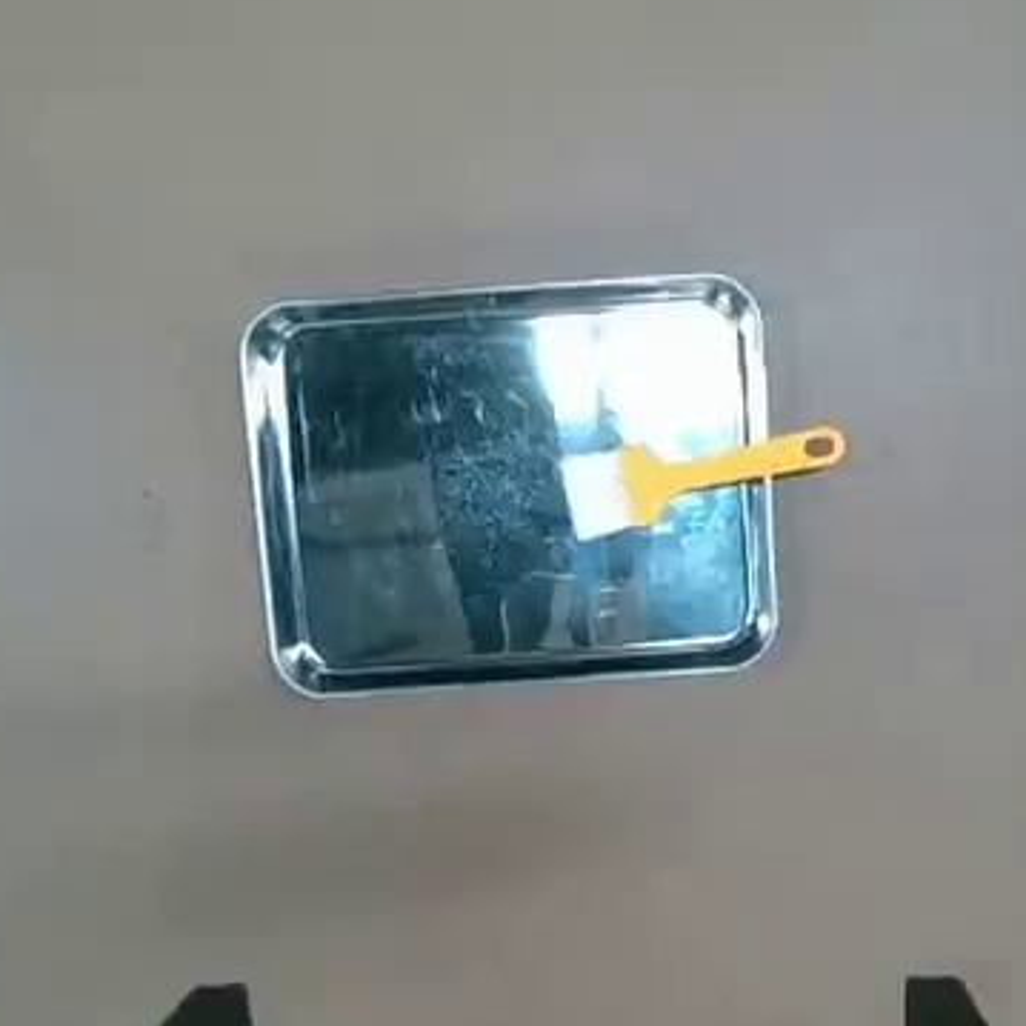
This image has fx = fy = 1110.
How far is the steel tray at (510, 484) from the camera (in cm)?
58.2
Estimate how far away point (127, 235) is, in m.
0.570
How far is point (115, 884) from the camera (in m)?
0.606
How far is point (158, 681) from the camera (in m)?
0.595
